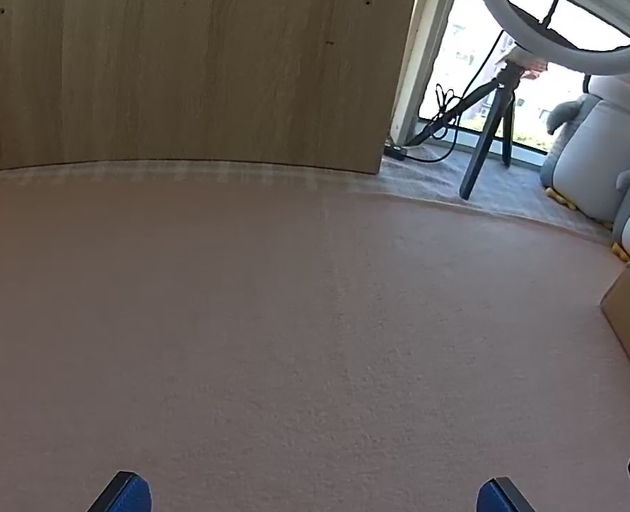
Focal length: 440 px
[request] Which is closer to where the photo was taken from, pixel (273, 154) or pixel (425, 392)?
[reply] Pixel (425, 392)
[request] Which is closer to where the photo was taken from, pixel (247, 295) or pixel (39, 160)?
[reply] Pixel (247, 295)
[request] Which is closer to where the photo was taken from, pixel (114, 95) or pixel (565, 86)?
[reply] Pixel (114, 95)
